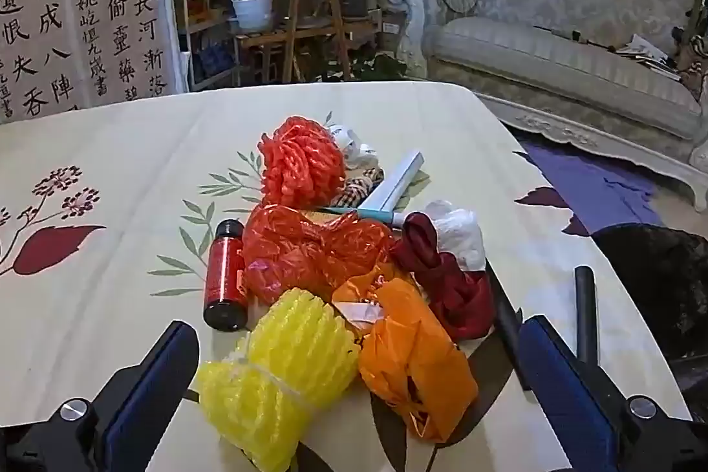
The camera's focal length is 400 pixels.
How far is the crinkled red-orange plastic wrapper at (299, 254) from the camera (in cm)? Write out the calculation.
Actual size: about 7.4 cm
Edges: (244, 254), (388, 254)
Apparent size = 388 - 244 = 144 px
Distance from the camera = focal length * actual size / apparent size = 400 * 7.4 / 144 = 20.6 cm
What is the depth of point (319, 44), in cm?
149.1
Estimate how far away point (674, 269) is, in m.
0.360
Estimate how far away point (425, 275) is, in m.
0.193
